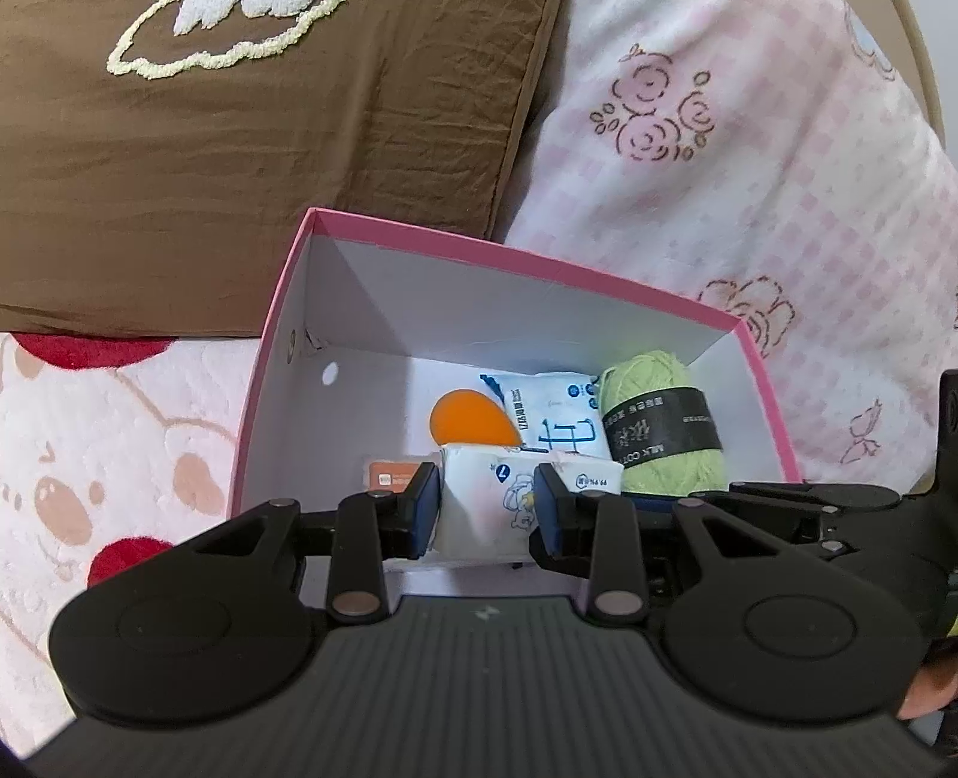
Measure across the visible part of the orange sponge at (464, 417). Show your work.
Physical span ≈ 4.3 cm
Edges: (430, 417), (508, 417)
Span in pixels = 508 − 430 = 78 px
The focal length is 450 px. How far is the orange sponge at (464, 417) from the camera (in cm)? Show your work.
Depth = focal length × physical span / span in pixels = 450 × 4.3 / 78 = 24.8 cm
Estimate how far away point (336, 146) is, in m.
0.19
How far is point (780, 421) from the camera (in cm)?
23.3
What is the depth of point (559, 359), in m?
0.29
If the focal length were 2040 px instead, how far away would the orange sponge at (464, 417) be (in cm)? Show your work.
Depth = focal length × physical span / span in pixels = 2040 × 4.3 / 78 = 112.5 cm
